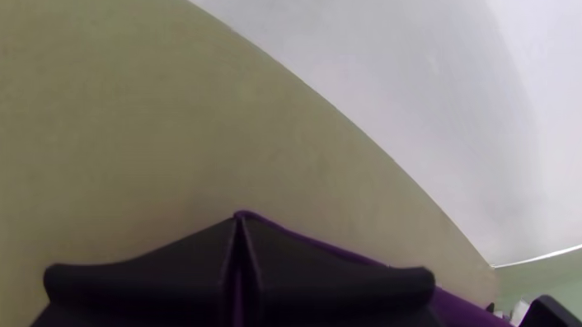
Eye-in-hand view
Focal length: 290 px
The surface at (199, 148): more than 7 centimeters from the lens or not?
Yep
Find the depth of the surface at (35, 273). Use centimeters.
It's roughly 9.0 centimeters from the lens.
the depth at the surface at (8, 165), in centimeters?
9.2 centimeters, roughly.
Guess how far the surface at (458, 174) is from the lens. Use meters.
Maybe 0.437 meters.
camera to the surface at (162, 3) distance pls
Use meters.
It's roughly 0.175 meters from the lens.
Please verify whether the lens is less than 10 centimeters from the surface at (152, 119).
Nope
